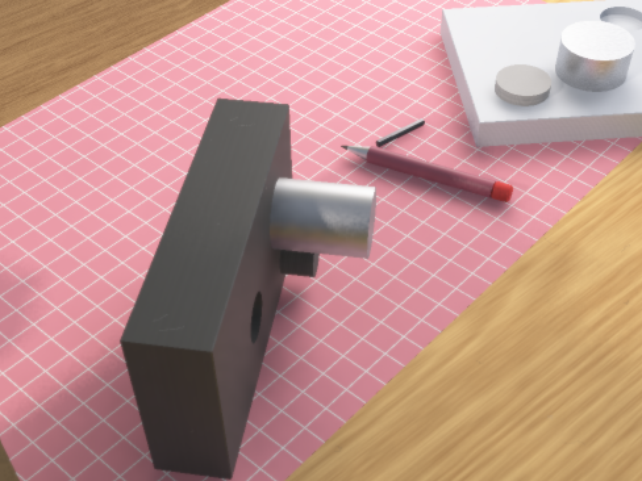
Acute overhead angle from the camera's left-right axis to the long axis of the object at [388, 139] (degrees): 37
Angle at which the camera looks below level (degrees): 44
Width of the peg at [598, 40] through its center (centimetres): 4
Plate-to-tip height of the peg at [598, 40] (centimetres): 2
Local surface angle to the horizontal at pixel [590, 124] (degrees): 90
